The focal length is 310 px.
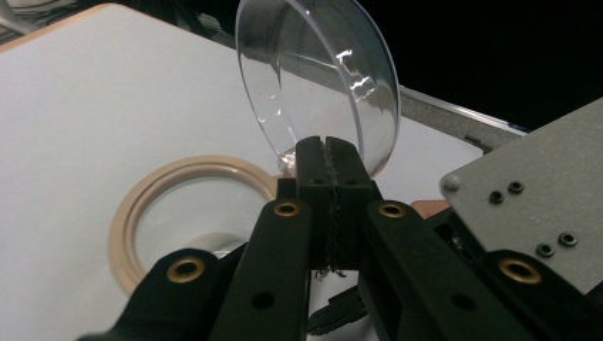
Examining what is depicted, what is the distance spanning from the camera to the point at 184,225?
23.2 cm

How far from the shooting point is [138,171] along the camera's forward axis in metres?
0.26

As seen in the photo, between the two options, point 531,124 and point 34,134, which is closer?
point 34,134

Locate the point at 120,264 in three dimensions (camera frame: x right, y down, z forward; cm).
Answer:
(-7.1, 3.7, 12.0)

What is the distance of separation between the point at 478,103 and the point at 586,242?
3.770 feet

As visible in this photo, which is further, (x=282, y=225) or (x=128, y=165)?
(x=128, y=165)

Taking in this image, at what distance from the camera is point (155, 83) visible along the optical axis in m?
0.33

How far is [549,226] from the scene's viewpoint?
0.330 feet

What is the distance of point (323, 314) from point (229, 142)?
17.6 centimetres

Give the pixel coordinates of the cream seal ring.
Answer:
[185,213]

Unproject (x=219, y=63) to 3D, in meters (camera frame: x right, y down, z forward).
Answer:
(-0.095, -0.126, 0.364)

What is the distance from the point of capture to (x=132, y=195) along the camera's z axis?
139 millimetres

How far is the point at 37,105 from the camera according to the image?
287mm

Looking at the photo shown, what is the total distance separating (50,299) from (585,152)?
11.08 inches

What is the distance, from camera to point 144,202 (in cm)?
14.1

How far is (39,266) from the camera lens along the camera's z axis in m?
0.20

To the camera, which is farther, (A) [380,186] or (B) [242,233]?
(A) [380,186]

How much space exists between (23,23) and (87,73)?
5.269 feet
